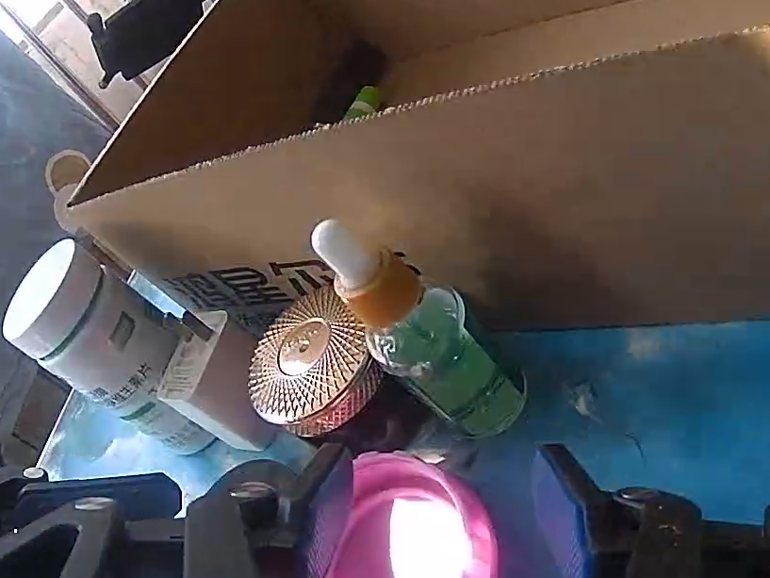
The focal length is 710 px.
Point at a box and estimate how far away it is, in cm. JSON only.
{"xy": [626, 10], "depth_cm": 35.4}
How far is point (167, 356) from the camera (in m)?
0.29
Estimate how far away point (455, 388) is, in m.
0.22
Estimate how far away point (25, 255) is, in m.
1.30
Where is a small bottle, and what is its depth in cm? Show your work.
Pixel: (421, 342)
Opposite edges: (381, 364), (446, 287)
Span in pixels = sqrt((446 - 381)^2 + (364 - 287)^2) = 101 px
Actual span ≈ 3.0 cm
Depth = focal length * actual span / span in pixels = 710 * 3.0 / 101 = 21.1 cm
